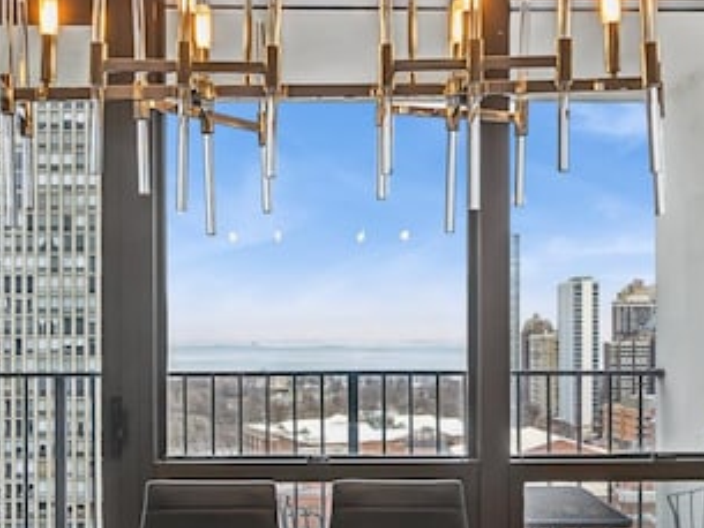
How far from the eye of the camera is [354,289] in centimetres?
331

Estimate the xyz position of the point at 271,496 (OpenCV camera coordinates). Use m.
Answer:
(-0.22, 0.64, 2.41)

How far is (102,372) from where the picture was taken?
9.95 feet

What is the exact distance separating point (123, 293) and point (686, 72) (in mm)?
2132

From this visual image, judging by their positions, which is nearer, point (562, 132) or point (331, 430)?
point (562, 132)

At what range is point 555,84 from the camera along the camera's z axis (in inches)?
66.2

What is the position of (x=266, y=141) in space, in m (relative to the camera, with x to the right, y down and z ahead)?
(-0.17, -0.24, 1.77)

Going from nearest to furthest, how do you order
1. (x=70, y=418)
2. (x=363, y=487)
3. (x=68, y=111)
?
(x=363, y=487)
(x=68, y=111)
(x=70, y=418)

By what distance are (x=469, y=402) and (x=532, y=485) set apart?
0.36 m

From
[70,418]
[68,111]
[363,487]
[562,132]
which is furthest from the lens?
[70,418]

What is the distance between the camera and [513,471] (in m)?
3.07

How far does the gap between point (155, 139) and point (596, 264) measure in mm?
1615

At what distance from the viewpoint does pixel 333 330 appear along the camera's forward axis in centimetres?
330

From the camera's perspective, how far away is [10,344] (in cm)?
339

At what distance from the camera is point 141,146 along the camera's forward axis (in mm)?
2007

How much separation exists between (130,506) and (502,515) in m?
1.27

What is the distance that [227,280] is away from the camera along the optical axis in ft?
10.6

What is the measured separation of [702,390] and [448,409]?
92 cm

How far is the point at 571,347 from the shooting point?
322 centimetres

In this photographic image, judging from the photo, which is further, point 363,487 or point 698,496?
point 698,496

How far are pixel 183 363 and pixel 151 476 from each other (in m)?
0.41

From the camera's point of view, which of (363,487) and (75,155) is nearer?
(363,487)

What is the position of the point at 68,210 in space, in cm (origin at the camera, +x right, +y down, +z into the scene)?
(-101, -19, 321)
